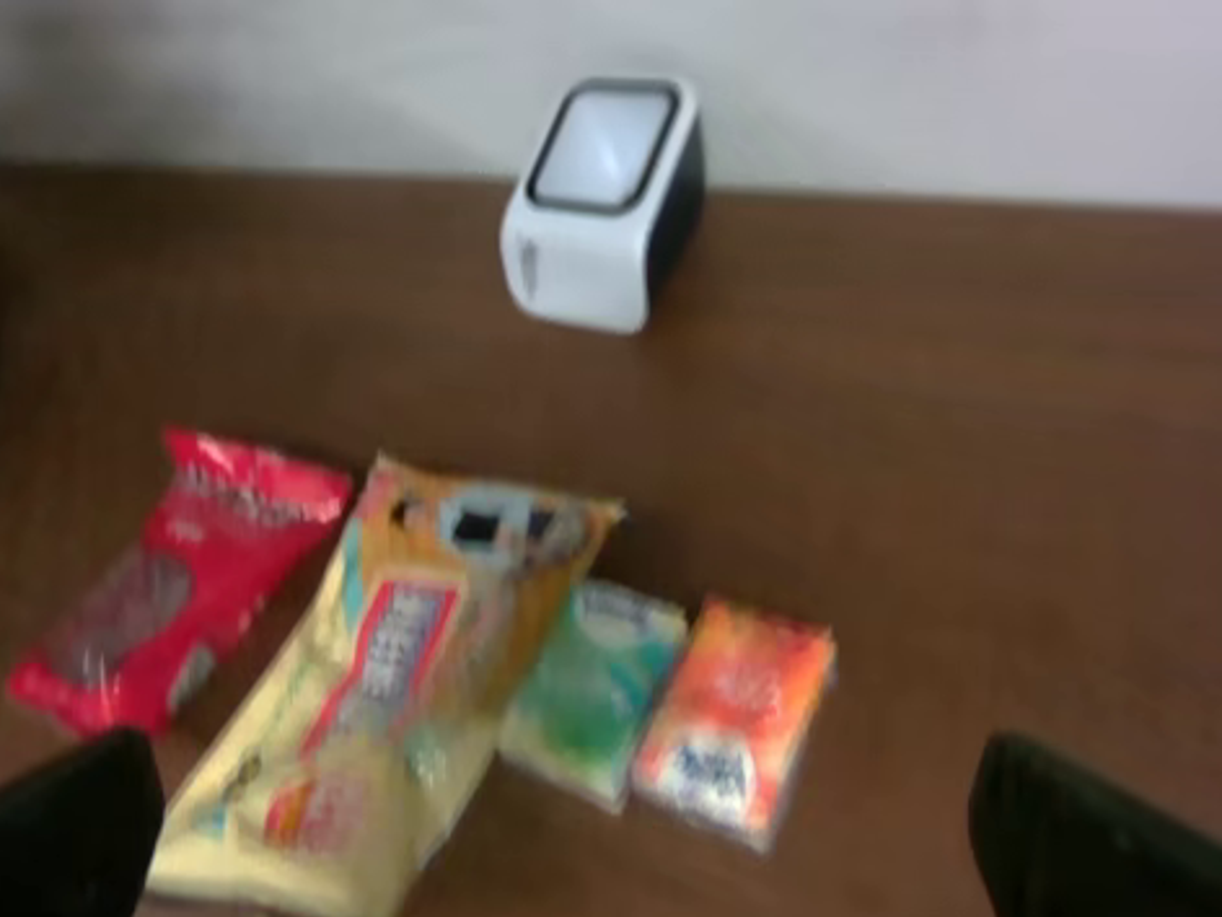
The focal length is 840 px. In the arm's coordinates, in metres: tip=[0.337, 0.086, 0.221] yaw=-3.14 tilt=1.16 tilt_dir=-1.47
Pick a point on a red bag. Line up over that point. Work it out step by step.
Red bag: at (249, 509)
Spot straight below the gripper: below the picture
Gap right in the picture ≈ -0.203 m
Gap up in the picture ≈ 0.218 m
Picture right, in the arm's axes = (cos(yaw), sin(yaw)) = (cos(-3.14), sin(-3.14)) = (-1.000, -0.002)
Picture up, in the arm's axes = (-sin(yaw), cos(yaw)) = (0.002, -1.000)
Move = gap right * picture right + gap up * picture up = -0.203 * (-1.000, -0.002) + 0.218 * (0.002, -1.000) = (0.203, -0.218) m
New position = tip + move = (0.337, 0.086) + (0.203, -0.218) = (0.540, -0.132) m
Distance to move = sqrt(0.203^2 + (-0.218)^2) = 0.298 m
Already lined up (within 0.02 m)? 0.298 >= 0.02, so no
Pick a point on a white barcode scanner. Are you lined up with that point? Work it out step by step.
White barcode scanner: at (607, 198)
Spot straight below the gripper: below the picture
Gap right in the picture ≈ -0.012 m
Gap up in the picture ≈ 0.366 m
Picture right, in the arm's axes = (cos(yaw), sin(yaw)) = (cos(-3.14), sin(-3.14)) = (-1.000, -0.002)
Picture up, in the arm's axes = (-sin(yaw), cos(yaw)) = (0.002, -1.000)
Move = gap right * picture right + gap up * picture up = -0.012 * (-1.000, -0.002) + 0.366 * (0.002, -1.000) = (0.013, -0.366) m
New position = tip + move = (0.337, 0.086) + (0.013, -0.366) = (0.350, -0.280) m
Distance to move = sqrt(0.013^2 + (-0.366)^2) = 0.366 m
Lined up (within 0.02 m)? 0.366 >= 0.02, so no
